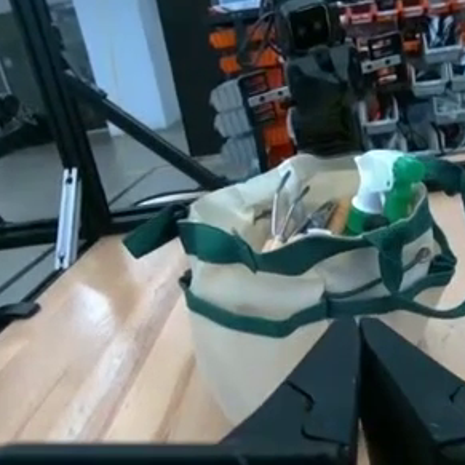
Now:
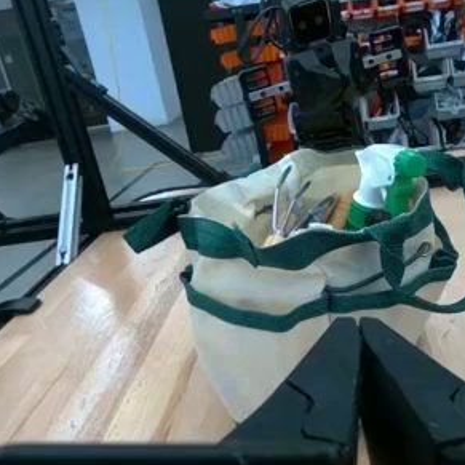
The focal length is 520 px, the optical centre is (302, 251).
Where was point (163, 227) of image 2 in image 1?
[163, 232]
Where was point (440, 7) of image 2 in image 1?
[438, 12]
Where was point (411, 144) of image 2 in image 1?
[410, 148]
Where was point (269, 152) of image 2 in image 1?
[268, 156]
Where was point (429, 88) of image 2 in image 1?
[427, 93]
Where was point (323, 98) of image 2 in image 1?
[322, 103]
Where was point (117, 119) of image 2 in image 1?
[116, 123]
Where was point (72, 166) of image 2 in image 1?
[71, 171]
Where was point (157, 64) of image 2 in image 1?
[156, 68]
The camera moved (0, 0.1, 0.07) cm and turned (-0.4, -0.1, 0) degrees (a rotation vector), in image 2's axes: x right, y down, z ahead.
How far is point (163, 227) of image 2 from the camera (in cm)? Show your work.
Match in image 1: (163, 232)
Lens distortion: small
Corrected for the turn = (163, 232) rotated by (0.4, 0.1, 0) degrees = (164, 228)
Parallax in x = 164 - 163 = 1 px, too small to triangulate
Depth: about 31.1 cm
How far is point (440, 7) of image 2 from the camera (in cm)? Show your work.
Match in image 1: (438, 12)
Lens distortion: small
Corrected for the turn = (438, 12) rotated by (0.4, 0.1, 0) degrees = (439, 7)
Parallax in x = 439 - 440 = -1 px, too small to triangulate
Depth: about 210.7 cm
